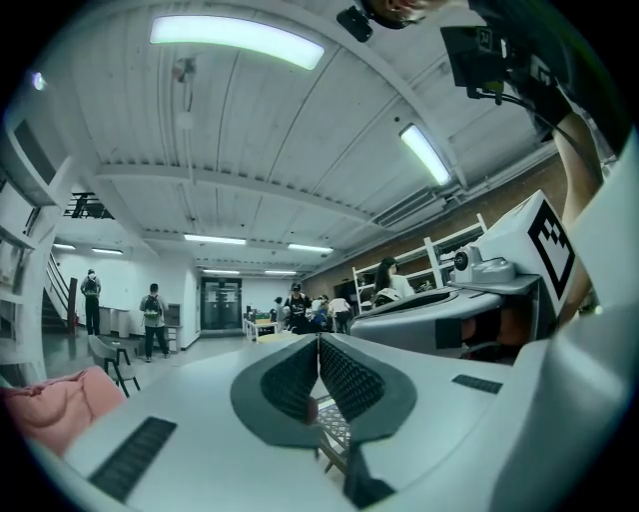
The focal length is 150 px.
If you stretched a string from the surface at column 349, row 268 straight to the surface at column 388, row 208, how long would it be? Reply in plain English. approx 2.51 metres
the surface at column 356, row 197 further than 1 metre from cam Yes.
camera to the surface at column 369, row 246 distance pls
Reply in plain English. Estimated at 4.16 metres.
